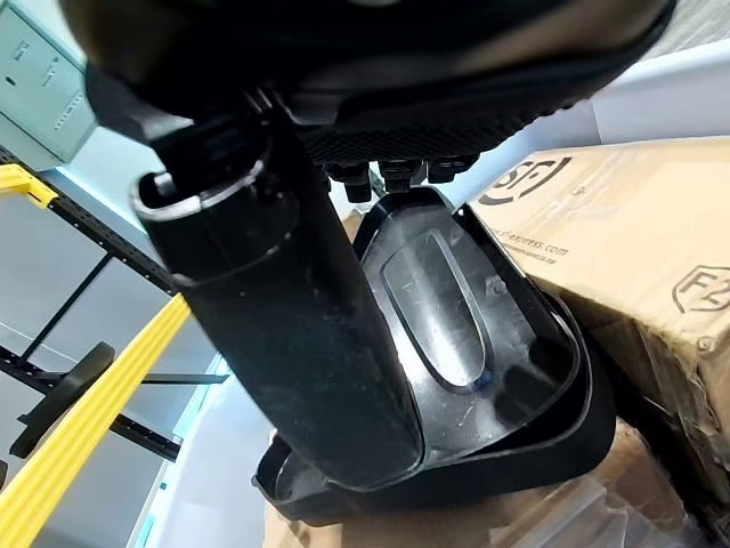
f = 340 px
[request] depth of the point at (168, 131)
(Unit: cm) Digits only.
[reply] 4.9
[request] Identify whichever of the point at (396, 469) and the point at (216, 313) lies farther from the camera.
[reply] point at (396, 469)
[request] distance camera the point at (371, 452)
(Unit: cm) Digits only.
[reply] 8.3
[request] The point at (209, 305) is how far from the camera, in cm? Digits only.
[reply] 5.9
[request] What's the straight distance from the point at (216, 313) over to the point at (387, 331), in cm? Digits only.
[reply] 3.8
[request] The point at (209, 305) is how far from the point at (396, 469), in cm? Digits only.
[reply] 6.3
